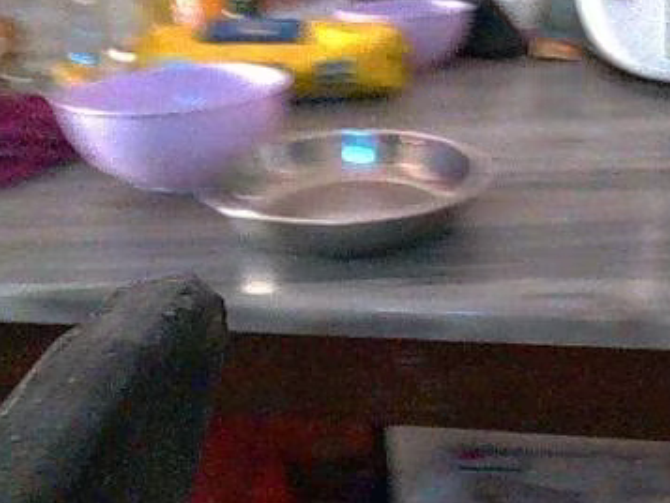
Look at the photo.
Camera-to-pixel <42, 261> range (inches)? Tell me briefly.
About 16.5 inches from the camera.
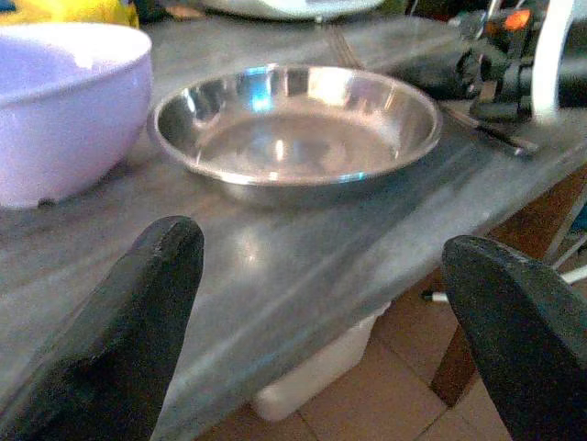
Camera-to-steel bowl at <299, 133> range (inches)? Tell me briefly.
About 9.3 inches from the camera.
